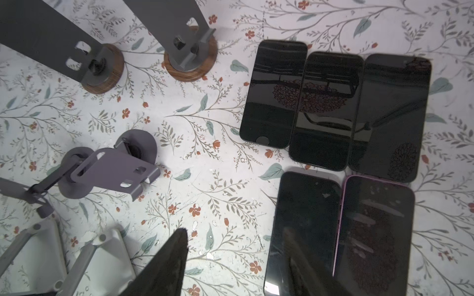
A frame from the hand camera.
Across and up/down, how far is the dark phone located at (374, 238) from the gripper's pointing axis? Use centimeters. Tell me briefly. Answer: The gripper should go 15.8cm right and 8.6cm down.
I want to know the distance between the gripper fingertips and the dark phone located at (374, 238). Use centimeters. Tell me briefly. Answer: The fingertips are 18.9cm from the dark phone located at (374, 238).
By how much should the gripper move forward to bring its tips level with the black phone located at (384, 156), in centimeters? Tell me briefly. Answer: Estimated 10.7cm.
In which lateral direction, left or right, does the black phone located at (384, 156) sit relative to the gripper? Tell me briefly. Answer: Right, no doubt.
